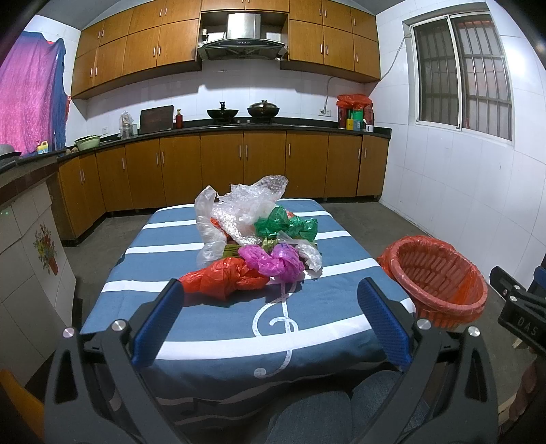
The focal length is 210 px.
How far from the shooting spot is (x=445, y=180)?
4.097 ft

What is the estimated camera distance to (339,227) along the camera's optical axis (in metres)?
0.536

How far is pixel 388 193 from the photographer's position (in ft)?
6.640

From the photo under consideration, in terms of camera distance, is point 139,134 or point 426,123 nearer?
point 426,123

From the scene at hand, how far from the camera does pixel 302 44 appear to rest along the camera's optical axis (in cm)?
149.1

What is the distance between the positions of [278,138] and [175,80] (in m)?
1.394

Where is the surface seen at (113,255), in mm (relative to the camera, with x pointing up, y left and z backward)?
(-225, 1135, -1172)

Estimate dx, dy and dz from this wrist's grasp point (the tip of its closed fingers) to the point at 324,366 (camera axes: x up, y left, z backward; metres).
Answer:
(-0.143, -0.064, -0.081)

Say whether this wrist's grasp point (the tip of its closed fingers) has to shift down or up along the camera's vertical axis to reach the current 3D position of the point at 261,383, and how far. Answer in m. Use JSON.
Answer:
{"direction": "down", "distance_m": 0.148}

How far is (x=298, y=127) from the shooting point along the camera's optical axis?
5.595 feet

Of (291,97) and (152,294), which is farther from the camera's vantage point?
(291,97)

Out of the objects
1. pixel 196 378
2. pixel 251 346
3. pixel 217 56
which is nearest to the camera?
pixel 196 378

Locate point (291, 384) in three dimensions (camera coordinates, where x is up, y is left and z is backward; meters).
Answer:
(-0.203, -0.024, -0.208)

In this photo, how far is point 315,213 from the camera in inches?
24.07

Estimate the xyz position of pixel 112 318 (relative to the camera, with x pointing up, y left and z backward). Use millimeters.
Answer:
(-146, 247, -229)

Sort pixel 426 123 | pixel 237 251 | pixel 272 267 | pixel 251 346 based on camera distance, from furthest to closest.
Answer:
pixel 426 123 → pixel 237 251 → pixel 272 267 → pixel 251 346

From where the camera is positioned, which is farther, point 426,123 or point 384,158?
point 384,158

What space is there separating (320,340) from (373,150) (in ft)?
7.002

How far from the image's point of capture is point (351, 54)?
1.579 meters

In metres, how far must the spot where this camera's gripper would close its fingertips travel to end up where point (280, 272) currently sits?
0.165

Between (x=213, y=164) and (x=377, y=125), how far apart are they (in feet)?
6.108

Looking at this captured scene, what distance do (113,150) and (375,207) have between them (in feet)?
8.798

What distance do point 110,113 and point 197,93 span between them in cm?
113.7

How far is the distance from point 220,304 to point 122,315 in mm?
164

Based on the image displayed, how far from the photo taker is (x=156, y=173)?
1.638 metres

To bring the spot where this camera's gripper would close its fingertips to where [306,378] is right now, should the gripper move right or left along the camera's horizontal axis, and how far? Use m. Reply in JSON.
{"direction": "right", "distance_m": 0.041}

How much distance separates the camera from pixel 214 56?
159.6cm
